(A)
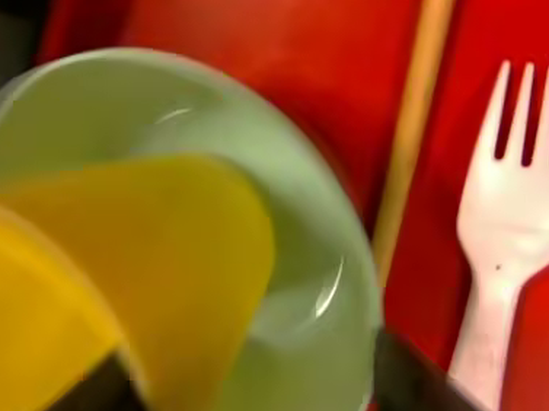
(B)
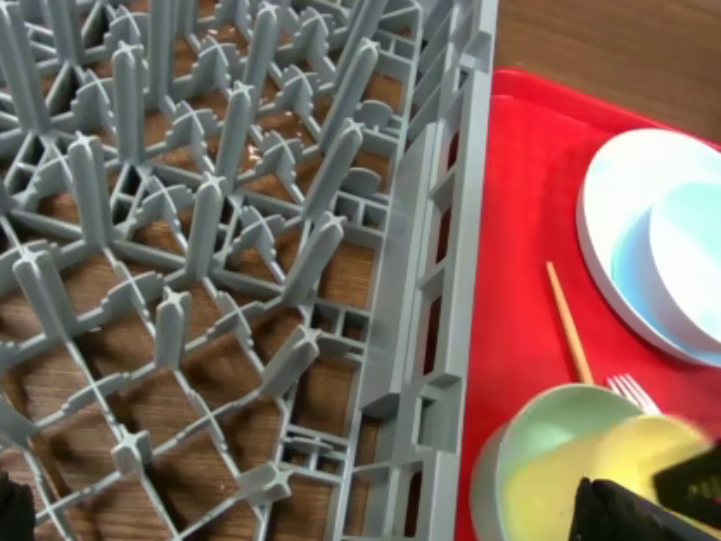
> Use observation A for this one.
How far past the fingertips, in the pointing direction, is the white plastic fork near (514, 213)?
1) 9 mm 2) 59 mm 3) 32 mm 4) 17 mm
3)
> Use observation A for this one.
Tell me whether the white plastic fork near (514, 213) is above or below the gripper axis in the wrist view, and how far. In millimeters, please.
13 mm up.
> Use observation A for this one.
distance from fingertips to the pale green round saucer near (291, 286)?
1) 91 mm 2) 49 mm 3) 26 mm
2)
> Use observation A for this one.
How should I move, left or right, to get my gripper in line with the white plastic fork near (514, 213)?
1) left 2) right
2)
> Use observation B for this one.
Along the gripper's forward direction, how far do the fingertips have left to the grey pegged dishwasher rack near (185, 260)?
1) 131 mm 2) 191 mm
2)
